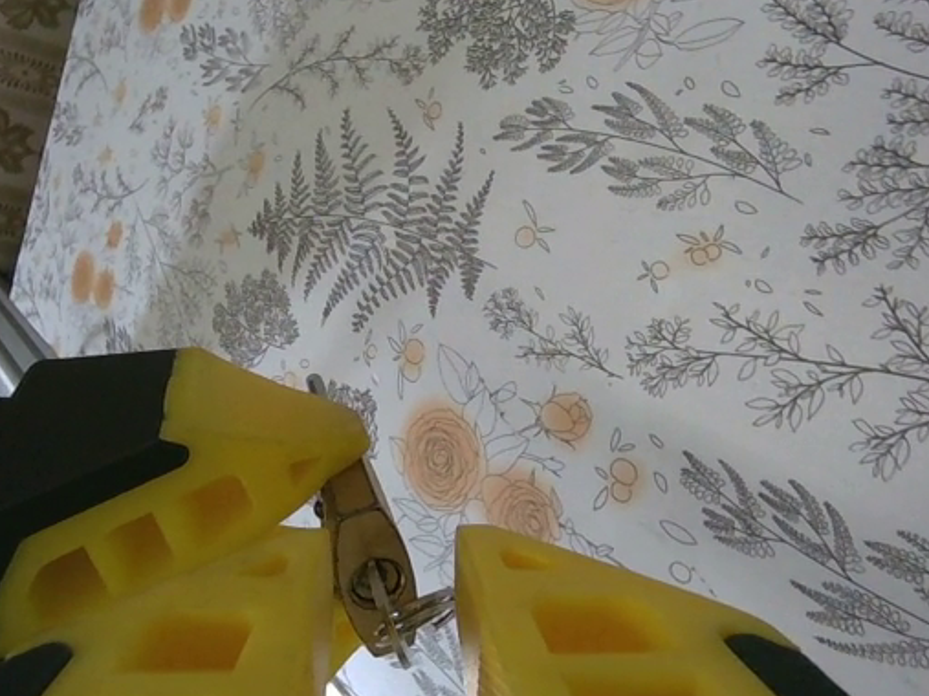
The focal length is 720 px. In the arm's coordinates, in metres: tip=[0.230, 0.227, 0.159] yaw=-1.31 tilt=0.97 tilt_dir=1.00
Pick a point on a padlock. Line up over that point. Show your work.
Padlock: at (365, 522)
Spot straight below the gripper: (765, 491)
Gap right in the image ≈ -0.019 m
Gap up in the image ≈ 0.002 m
Image right, in the arm's axes = (cos(yaw), sin(yaw)) = (cos(-1.31), sin(-1.31)) = (0.258, -0.966)
Image up, in the arm's axes = (-sin(yaw), cos(yaw)) = (0.966, 0.258)
Move = gap right × image right + gap up × image up = -0.019 × (0.258, -0.966) + 0.002 × (0.966, 0.258) = (-0.003, 0.019) m
New position = tip + move = (0.230, 0.227) + (-0.003, 0.019) = (0.227, 0.246) m
Length of the move = √((-0.003)² + 0.019²) = 0.019 m
Lined up already (within 0.02 m)? 0.019 < 0.02, so yes
